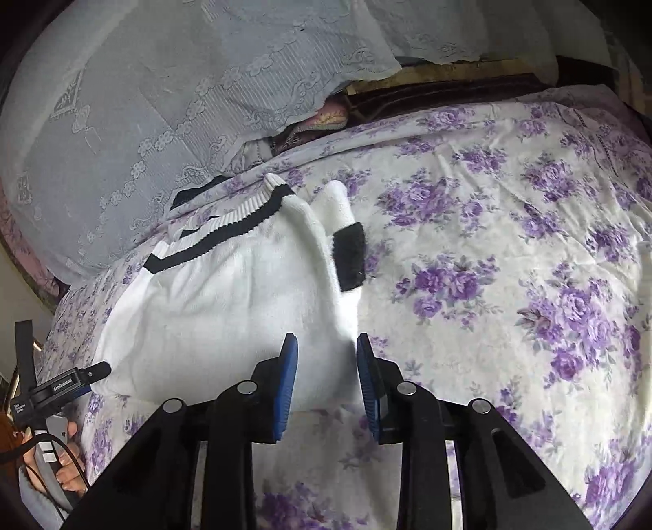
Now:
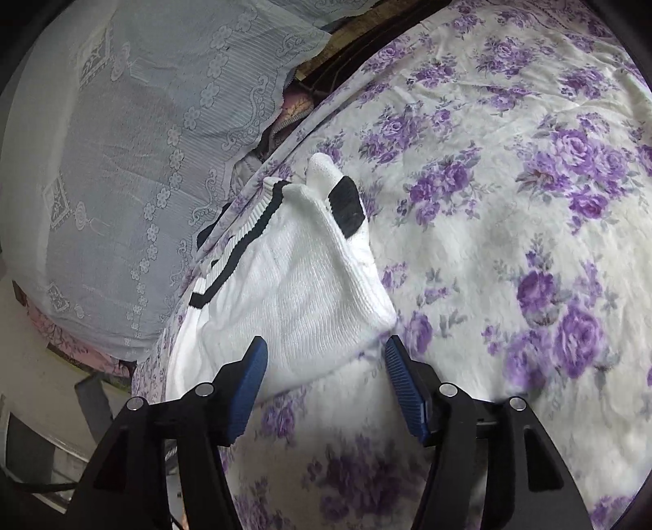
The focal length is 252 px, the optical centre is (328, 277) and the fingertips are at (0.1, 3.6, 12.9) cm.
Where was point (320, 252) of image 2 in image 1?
[308, 291]
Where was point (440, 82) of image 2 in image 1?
[483, 171]
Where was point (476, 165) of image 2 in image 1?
[488, 286]
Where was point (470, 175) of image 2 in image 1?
[479, 291]
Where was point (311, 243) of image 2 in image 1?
[300, 276]
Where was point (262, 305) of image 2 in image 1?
[229, 316]
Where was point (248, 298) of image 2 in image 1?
[212, 296]
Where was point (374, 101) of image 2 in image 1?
[414, 158]
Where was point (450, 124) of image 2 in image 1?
[477, 223]
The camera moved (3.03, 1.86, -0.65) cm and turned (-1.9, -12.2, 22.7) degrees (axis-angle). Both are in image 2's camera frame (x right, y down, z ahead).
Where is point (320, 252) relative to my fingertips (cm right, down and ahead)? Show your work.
Match in image 1: (308, 291)
Lens distortion: small
Without the rotation = (308, 291) rotated by (1.9, 12.2, -22.7) degrees = (366, 279)
Shift in x = 366 - 320 = 46 px
Pixels from centre = 366 - 328 = 38 px
Depth = (focal length * move right - pixels from centre * move ahead) / shift = (252 * 3.03 - 38 * (-0.65)) / 46 = (763.56 - (-24.7)) / 46 = 788.26 / 46 = 17.1 cm
Right of the camera = (x - centre x) * depth / focal length = (320 - 328) * 17.1 / 252 = -0.5 cm
Down from the camera = (y - centre y) * depth / focal length = (252 - 277) * 17.1 / 252 = -1.7 cm
From the fingertips = (right, down, depth) - fingertips = (-0.5, -1.7, 17.1) - (0.1, 3.6, 12.9) = (-0.6, -5.3, 4.2) cm
If I closed now, would that point be between the fingertips? no
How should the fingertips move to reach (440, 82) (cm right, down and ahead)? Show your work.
Match in image 1: (483, 171)
Lens distortion: too large to triangulate
Depth ~ 16.7 cm
Right of the camera ~ 10.7 cm
Down from the camera ~ -18.7 cm
From the fingertips = (right, down, depth) - fingertips = (10.7, -18.7, 16.7) - (0.1, 3.6, 12.9) = (10.6, -22.3, 3.8) cm
If I closed now, would that point be between the fingertips? no
